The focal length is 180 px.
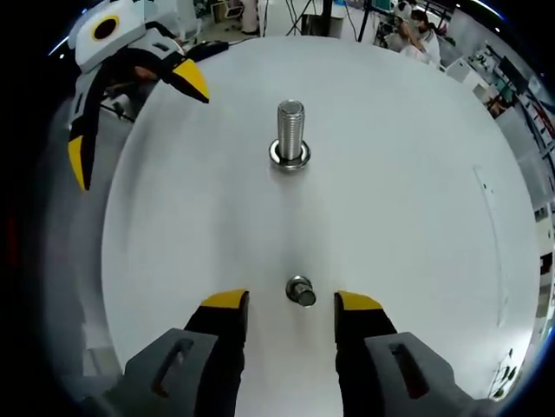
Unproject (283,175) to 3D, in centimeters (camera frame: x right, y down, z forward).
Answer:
(-0.1, -3.4, 16.9)

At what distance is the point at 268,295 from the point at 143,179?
7.62 inches

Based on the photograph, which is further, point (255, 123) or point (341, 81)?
point (341, 81)

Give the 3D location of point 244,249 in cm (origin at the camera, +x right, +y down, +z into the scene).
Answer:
(-3.3, 3.0, 14.7)

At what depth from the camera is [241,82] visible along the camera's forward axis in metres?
0.226

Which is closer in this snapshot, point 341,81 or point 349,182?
point 349,182

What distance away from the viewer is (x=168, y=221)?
155 mm

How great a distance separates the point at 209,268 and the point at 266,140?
13.7 cm

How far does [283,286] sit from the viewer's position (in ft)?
0.451

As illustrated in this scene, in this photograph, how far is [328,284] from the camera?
137 millimetres

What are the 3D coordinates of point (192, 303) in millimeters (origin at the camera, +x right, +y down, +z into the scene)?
(-79, 79, 132)

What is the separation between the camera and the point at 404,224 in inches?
6.00

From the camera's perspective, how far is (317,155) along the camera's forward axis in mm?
177

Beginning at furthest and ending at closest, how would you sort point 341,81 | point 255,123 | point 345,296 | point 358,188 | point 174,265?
point 341,81 > point 255,123 > point 358,188 > point 174,265 > point 345,296

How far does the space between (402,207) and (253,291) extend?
0.161 metres

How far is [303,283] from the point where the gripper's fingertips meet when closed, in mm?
15

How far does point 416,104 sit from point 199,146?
354 millimetres

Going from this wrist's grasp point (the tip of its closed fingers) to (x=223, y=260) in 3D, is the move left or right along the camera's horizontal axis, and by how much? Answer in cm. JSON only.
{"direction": "left", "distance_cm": 5.5}

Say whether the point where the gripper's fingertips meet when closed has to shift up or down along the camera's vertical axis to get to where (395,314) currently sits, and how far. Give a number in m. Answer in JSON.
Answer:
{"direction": "down", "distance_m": 0.030}

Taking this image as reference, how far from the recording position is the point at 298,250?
0.481 ft

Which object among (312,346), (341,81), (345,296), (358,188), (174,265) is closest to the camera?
(345,296)

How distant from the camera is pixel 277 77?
227 millimetres

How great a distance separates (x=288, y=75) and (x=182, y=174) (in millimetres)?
217

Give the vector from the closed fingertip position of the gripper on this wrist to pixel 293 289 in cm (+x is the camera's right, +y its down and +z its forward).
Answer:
(0.3, -0.5, 0.1)

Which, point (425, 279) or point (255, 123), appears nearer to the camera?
point (425, 279)

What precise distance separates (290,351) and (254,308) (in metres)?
0.048

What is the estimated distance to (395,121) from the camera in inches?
7.85
